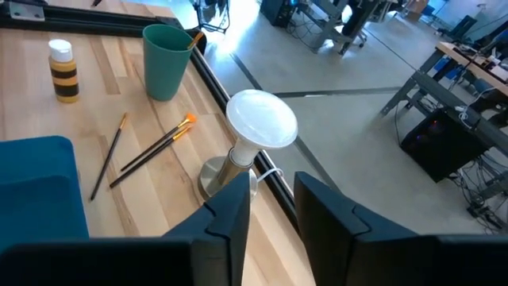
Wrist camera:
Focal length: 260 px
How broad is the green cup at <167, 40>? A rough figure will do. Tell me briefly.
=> A grasp on the green cup at <167, 40> requires a jaw opening of about 8 cm.
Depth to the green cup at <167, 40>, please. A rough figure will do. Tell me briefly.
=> Seen from the camera, the green cup at <167, 40> lies at a depth of 48 cm.
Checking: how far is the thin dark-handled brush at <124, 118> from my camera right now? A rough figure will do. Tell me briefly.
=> The range from the camera to the thin dark-handled brush at <124, 118> is 45 cm.
